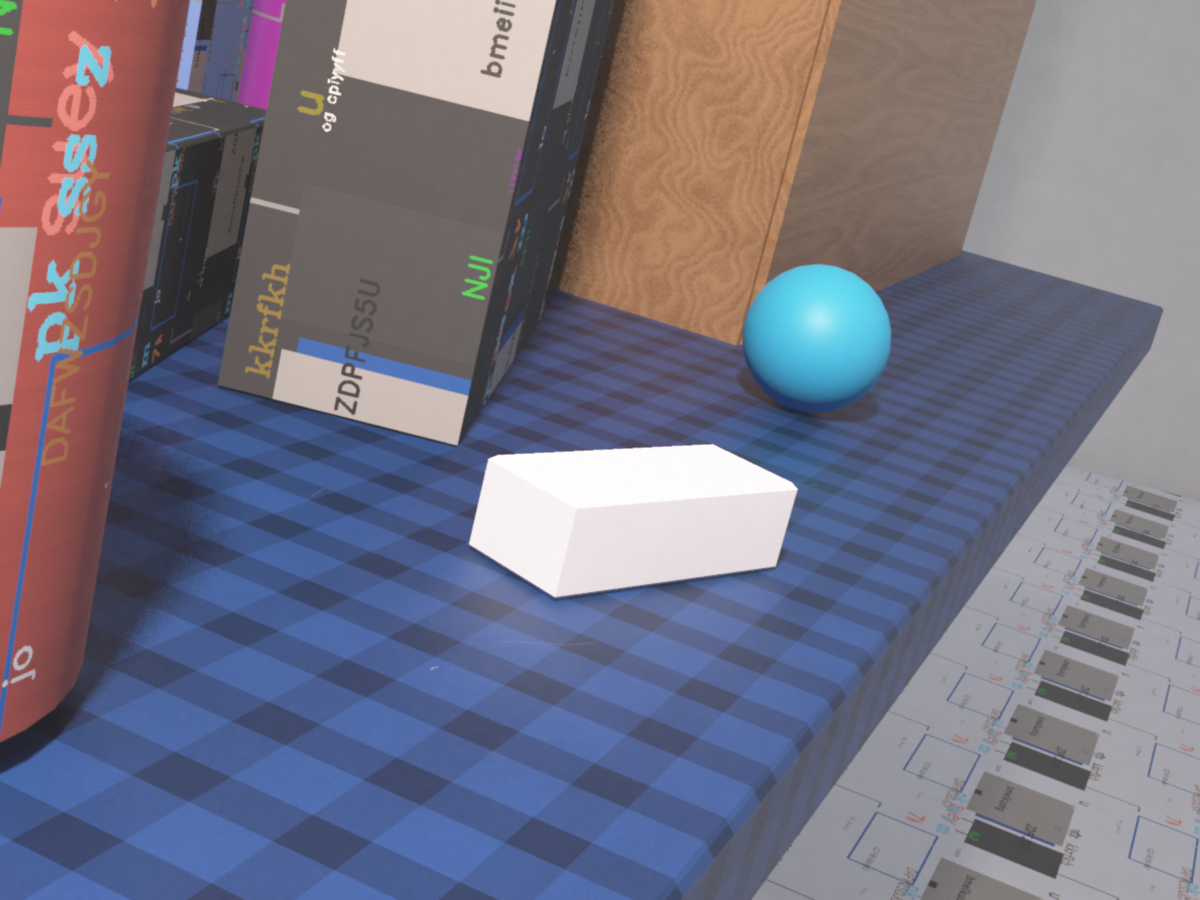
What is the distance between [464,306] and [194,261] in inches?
2.99

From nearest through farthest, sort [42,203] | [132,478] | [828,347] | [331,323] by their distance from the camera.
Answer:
[42,203] < [132,478] < [331,323] < [828,347]

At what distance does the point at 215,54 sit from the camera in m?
0.577

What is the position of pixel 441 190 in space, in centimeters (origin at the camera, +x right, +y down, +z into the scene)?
(-3.6, -5.9, 37.5)

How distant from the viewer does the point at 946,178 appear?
0.899 meters

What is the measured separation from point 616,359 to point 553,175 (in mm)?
79

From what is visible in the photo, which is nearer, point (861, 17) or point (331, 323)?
point (331, 323)

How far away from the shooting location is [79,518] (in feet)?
0.681

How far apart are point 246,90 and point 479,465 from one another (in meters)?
0.224

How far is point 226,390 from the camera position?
39.2 cm

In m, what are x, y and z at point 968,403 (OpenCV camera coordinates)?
(0.133, -0.017, 0.591)

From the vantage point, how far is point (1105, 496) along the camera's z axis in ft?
11.118

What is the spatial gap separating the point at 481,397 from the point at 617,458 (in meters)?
0.088

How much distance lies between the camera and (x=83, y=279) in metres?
0.191

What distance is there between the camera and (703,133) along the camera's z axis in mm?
583

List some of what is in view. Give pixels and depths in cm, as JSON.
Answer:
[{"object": "ball", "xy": [816, 338], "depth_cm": 48.9}]

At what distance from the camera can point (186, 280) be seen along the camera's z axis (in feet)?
1.333

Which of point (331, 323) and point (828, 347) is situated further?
point (828, 347)
